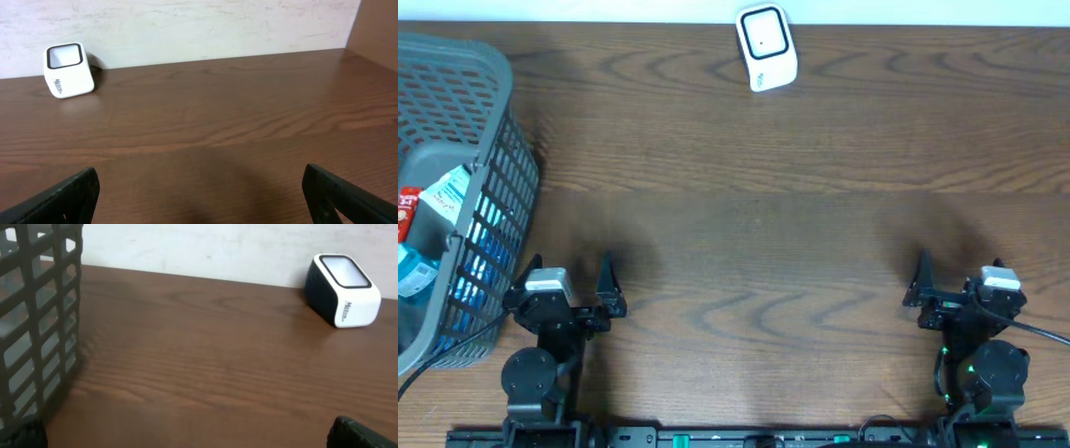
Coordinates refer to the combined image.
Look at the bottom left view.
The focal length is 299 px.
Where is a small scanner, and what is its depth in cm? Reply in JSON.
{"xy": [341, 291], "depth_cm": 46.7}
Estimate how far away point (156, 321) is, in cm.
45.9
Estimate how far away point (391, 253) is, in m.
0.567
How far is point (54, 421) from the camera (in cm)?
28.8
